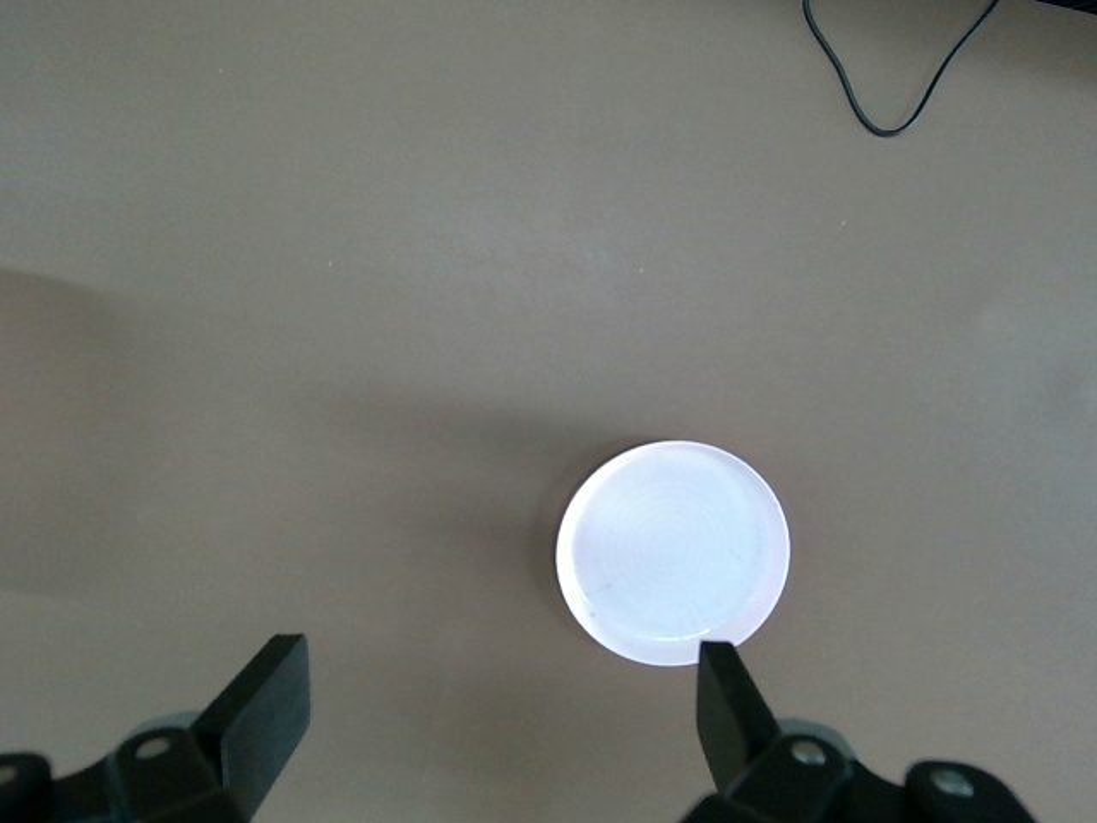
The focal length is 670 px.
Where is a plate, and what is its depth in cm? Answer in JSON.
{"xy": [672, 544], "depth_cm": 53.4}
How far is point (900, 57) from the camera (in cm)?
49.5
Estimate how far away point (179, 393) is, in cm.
52.4
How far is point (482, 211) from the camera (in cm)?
50.8
